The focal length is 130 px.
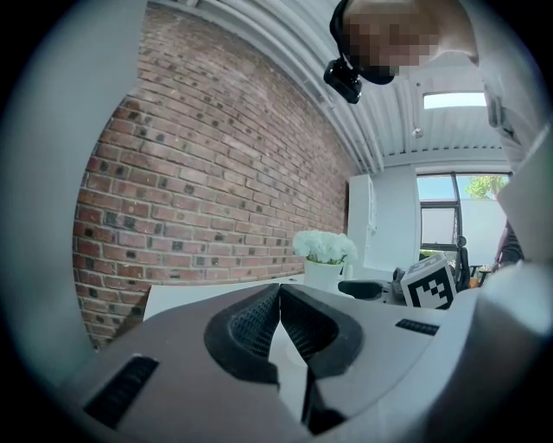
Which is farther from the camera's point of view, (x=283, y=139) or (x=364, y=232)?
(x=364, y=232)

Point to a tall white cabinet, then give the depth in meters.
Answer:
[380,217], 2.140 meters

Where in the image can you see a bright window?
(458, 203)

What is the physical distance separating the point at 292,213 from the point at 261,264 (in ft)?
1.317

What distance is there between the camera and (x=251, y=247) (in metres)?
0.680

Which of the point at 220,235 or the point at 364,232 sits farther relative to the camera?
the point at 364,232

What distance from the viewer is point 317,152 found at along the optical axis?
114.4 cm

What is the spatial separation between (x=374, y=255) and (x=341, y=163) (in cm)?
178.9

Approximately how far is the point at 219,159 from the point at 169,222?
0.352 m

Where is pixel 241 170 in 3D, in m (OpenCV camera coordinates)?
(-0.183, -0.256, 0.628)

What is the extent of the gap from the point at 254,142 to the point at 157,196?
556 mm

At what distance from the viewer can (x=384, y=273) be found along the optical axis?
1083mm

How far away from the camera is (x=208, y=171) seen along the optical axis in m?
0.518

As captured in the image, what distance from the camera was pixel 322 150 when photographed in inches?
47.92

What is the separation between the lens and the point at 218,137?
0.530 m

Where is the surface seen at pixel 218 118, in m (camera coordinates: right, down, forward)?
(-0.292, -0.500, 0.516)

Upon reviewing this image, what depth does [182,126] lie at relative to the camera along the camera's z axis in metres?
0.415

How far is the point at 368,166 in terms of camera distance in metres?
2.166

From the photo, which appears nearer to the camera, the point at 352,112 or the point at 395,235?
the point at 352,112
